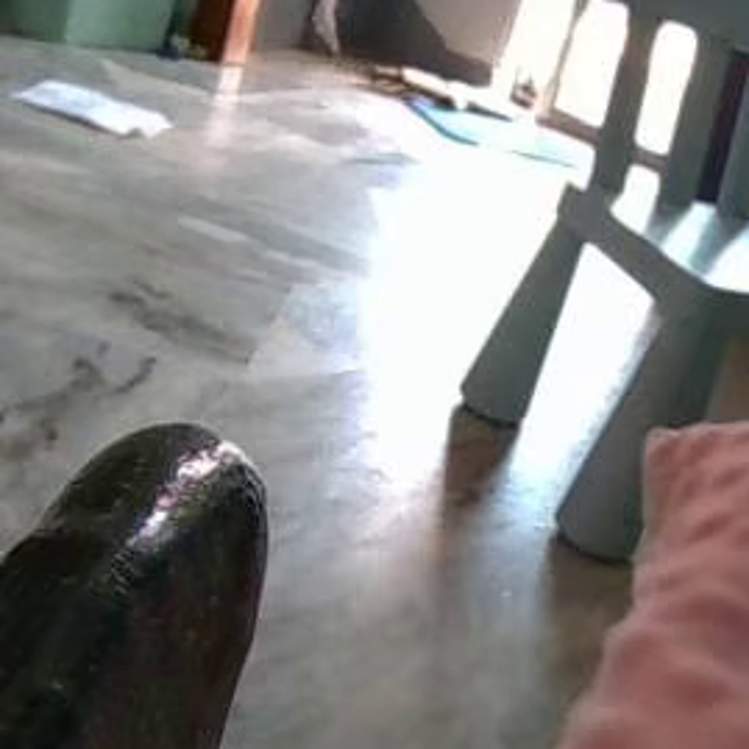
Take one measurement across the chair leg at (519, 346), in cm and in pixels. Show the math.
Real size: about 23.0 cm
Edge pixels: (485, 415), (576, 233)
Size in pixels = sqrt((576 - 485)^2 + (415 - 233)^2) = 203 px
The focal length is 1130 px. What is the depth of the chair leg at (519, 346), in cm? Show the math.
Distance = focal length * real size / size in pixels = 1130 * 23.0 / 203 = 128.0 cm
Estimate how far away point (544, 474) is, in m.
1.216
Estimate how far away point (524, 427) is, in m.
1.305
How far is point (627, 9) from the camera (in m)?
1.151
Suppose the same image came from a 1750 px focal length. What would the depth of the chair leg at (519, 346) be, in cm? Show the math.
Distance = focal length * real size / size in pixels = 1750 * 23.0 / 203 = 198.3 cm
